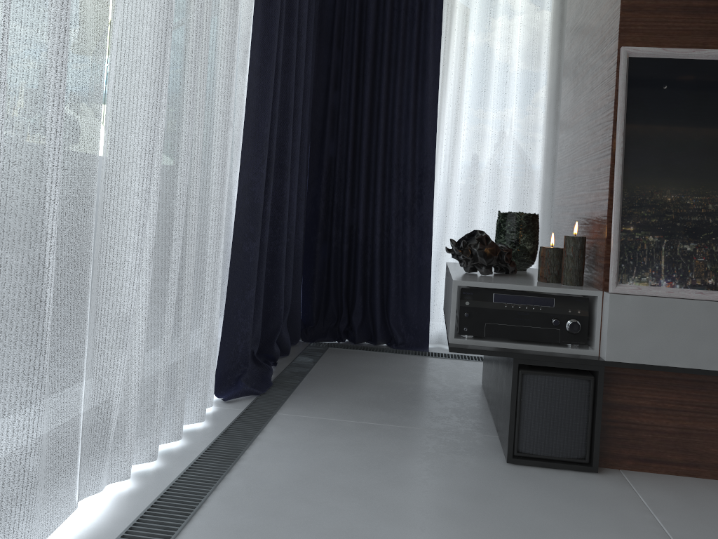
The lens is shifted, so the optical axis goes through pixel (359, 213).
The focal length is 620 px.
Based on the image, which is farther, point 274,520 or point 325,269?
point 325,269

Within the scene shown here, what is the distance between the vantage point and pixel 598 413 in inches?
67.9

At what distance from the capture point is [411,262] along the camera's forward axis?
3267 millimetres

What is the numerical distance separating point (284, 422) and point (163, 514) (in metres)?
0.67

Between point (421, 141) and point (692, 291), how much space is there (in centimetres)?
178

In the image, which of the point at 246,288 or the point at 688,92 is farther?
the point at 246,288

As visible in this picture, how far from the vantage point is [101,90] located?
126cm

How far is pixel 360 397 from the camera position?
231 cm

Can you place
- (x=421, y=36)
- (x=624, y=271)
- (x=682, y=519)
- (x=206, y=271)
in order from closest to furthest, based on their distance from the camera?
(x=682, y=519)
(x=624, y=271)
(x=206, y=271)
(x=421, y=36)

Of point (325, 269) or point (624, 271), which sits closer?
point (624, 271)

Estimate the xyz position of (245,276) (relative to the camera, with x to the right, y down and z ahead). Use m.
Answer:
(-0.42, 0.23, 2.27)

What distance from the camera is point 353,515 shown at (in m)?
1.40

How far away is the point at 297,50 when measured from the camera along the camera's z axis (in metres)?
2.77

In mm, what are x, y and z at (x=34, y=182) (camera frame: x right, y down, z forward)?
(-551, -54, 1050)

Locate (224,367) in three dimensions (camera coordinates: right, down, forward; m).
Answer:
(-0.48, 0.55, 2.21)

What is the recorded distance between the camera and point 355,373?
2668 mm

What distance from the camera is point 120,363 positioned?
4.52 ft

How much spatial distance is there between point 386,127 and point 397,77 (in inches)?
10.4

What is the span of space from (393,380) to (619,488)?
1.10m

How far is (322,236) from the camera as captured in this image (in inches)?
130

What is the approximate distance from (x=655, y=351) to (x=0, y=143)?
1639 millimetres

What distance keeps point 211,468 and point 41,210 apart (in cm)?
87

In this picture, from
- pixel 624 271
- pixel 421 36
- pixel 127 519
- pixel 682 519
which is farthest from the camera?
pixel 421 36
